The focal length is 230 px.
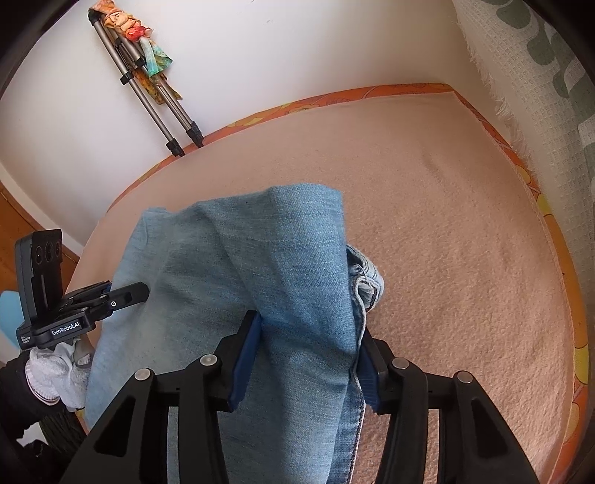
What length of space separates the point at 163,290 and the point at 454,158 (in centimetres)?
28.0

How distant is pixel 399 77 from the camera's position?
0.955 feet

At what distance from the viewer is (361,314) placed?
0.10m

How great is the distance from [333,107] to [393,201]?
0.23 meters

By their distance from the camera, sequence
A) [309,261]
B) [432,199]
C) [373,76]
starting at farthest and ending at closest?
[373,76], [432,199], [309,261]

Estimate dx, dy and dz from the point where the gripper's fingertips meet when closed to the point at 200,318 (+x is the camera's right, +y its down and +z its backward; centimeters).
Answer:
(-6.6, 0.3, -0.6)

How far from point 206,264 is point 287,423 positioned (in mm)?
107

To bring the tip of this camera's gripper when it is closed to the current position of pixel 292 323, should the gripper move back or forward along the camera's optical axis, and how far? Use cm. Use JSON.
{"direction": "back", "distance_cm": 3.0}

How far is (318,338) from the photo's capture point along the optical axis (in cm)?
9.4

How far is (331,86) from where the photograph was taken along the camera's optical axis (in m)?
0.34

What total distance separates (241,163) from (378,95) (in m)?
0.24

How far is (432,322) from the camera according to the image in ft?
0.36

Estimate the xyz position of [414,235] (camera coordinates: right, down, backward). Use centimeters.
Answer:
(7.8, -1.5, -14.3)

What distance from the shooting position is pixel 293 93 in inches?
14.25

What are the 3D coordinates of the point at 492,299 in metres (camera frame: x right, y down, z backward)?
(0.115, 0.025, -0.101)

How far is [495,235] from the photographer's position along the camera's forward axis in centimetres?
11.8

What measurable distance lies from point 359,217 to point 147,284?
0.628 feet

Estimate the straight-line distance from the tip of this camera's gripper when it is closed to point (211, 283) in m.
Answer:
0.06

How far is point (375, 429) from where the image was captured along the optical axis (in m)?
0.09

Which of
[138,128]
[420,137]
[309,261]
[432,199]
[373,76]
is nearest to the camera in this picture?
[309,261]

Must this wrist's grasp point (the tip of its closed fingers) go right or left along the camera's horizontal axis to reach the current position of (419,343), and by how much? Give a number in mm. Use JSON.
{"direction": "right", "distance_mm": 64}

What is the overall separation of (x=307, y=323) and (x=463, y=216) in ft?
0.45

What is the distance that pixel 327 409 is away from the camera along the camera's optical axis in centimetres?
8.7

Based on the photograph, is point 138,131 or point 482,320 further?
point 138,131

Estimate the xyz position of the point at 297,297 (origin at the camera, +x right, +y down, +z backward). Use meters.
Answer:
(-0.001, 0.017, -0.095)

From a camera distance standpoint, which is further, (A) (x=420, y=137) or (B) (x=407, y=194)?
(A) (x=420, y=137)

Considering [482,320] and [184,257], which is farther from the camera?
[184,257]
